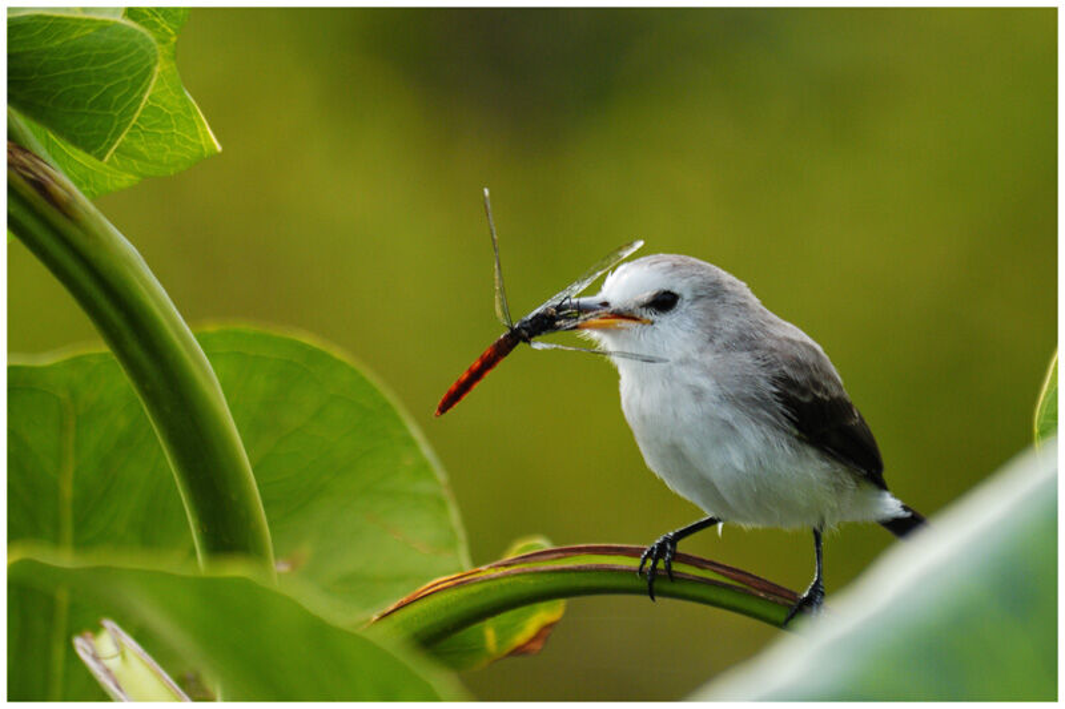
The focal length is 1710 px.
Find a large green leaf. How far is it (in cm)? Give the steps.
Position in the image: (300, 464)
Edge pixels: (8, 492), (443, 480)
Apparent size = sqrt((443 - 8)^2 + (492 - 480)^2) = 435 px
Physical size ≈ 11.6 cm
Distance from the camera = focal length * physical size / apparent size = 1710 * 11.6 / 435 = 45.6 cm
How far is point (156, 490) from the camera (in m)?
0.452
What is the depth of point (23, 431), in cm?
44.7
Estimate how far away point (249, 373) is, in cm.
46.6
